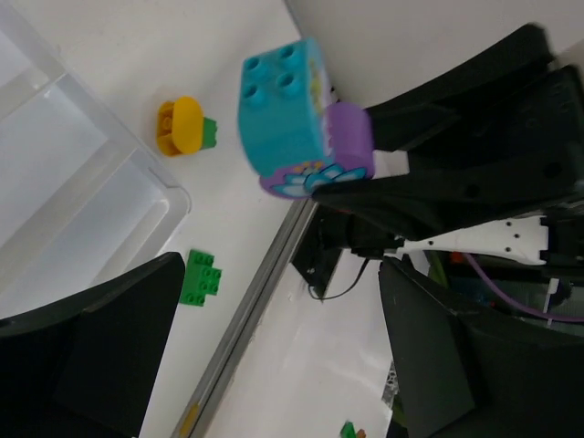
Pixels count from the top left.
estimated depth of the spot at pixel (338, 91) (m) = 0.731
estimated depth of the spot at pixel (487, 64) (m) = 0.177
estimated depth of the spot at pixel (352, 134) (m) = 0.179
estimated depth of the spot at pixel (3, 157) (m) = 0.281
estimated depth of the spot at pixel (439, 300) (m) = 0.095
estimated depth of the spot at pixel (178, 209) (m) = 0.386
the spot at pixel (407, 230) distance to camera (m) = 0.220
